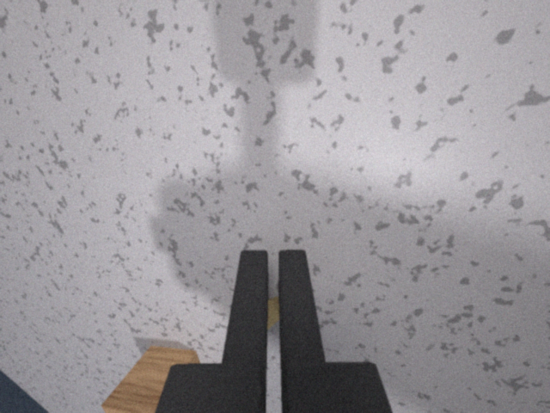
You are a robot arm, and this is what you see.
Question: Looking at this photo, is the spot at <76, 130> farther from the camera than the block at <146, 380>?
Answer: no

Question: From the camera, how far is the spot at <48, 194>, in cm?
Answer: About 13 cm.

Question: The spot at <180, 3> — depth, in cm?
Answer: Maybe 8 cm.

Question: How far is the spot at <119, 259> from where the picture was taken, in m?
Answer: The camera is 0.14 m from the spot at <119, 259>.

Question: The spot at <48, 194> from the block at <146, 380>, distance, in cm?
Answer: 12 cm or so.

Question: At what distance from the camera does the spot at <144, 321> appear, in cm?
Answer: The depth is 15 cm.

